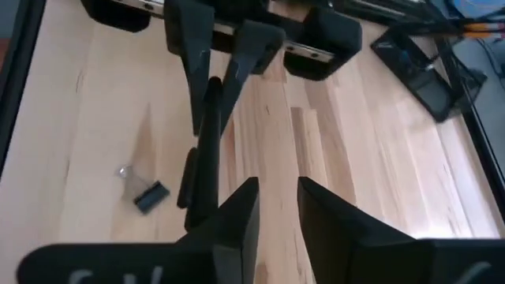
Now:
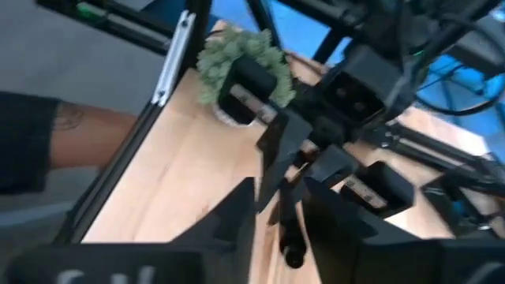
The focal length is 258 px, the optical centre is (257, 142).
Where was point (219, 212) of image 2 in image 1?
on the gripper
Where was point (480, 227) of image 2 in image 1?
[427, 67]
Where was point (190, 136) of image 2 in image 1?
[98, 35]
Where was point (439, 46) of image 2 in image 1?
moved
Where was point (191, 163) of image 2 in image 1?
[111, 67]
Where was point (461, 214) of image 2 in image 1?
[409, 60]
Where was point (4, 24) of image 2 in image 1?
out of view
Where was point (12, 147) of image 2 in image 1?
out of view
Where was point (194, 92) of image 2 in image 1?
out of view
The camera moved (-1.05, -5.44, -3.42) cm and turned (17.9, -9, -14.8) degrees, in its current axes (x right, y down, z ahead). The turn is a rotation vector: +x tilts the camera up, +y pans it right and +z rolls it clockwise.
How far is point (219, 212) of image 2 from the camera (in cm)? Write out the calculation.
In image 1: it moves with the camera, so can't triangulate
Estimated depth ≈ 7.3 cm
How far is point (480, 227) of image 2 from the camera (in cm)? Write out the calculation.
In image 1: (427, 67)
Lens distortion: small
Without the rotation = (427, 67) rotated by (-17.9, 9, 14.8) degrees = (494, 201)
Parallax in y = 201 - 227 = -26 px
Pixels from centre = 201 - 142 = 59 px
Depth = (focal length * move down - pixels from centre * move ahead) / parallax = (258 * (-5.44) - 59 * (-3.42)) / (-26) = (-1403.52 - (-201.78)) / (-26) = -1201.74 / (-26) = 46.2 cm
